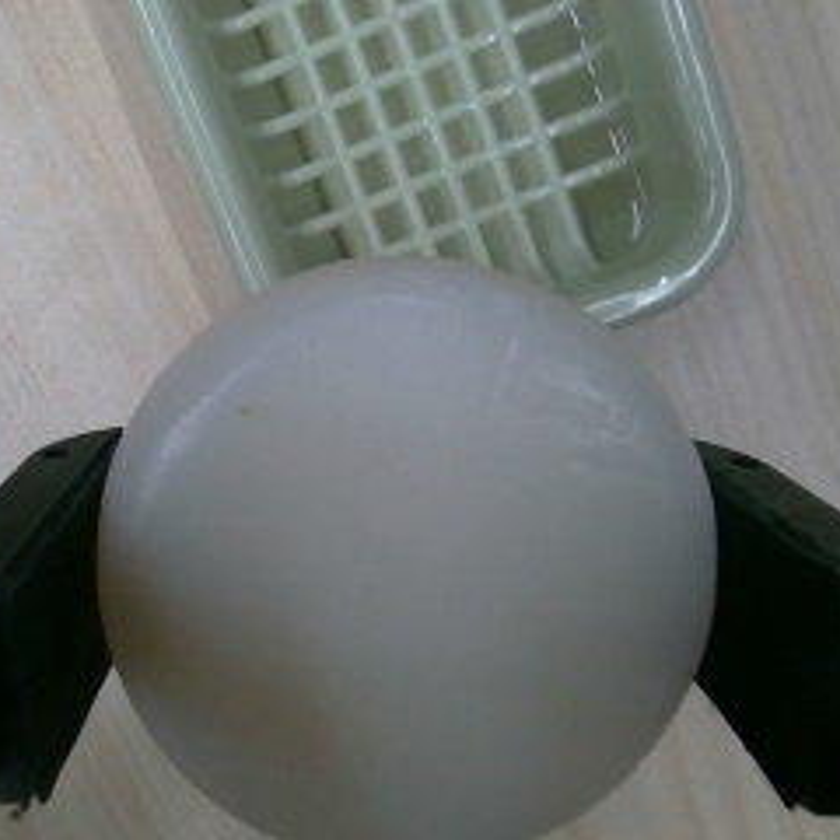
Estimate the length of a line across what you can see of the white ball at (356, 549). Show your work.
True size ~ 6.1 cm
Opposite edges: (103, 549), (712, 549)
Size in pixels = 712 - 103 = 609 px
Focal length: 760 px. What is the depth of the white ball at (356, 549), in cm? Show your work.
Depth = focal length * true size / size in pixels = 760 * 6.1 / 609 = 7.6 cm
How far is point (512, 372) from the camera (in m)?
0.070
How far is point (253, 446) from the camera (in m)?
0.071
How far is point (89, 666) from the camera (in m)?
0.082
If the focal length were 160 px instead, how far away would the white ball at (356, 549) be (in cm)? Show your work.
Depth = focal length * true size / size in pixels = 160 * 6.1 / 609 = 1.6 cm
